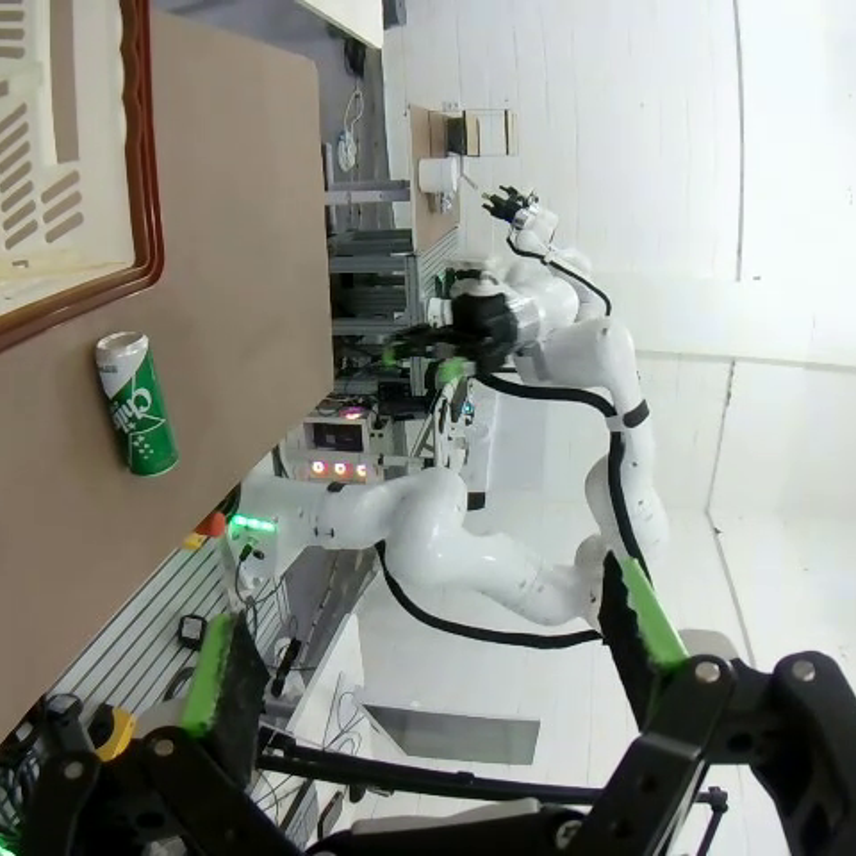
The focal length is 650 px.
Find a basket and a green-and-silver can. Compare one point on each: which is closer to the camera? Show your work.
Basket: at (22, 97), depth ≈ 28.4 cm
Green-and-silver can: at (125, 366), depth ≈ 53.8 cm
Depths: 28.4 < 53.8
Answer: basket
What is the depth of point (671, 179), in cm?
391.4
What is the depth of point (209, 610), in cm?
105.1
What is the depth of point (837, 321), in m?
3.872
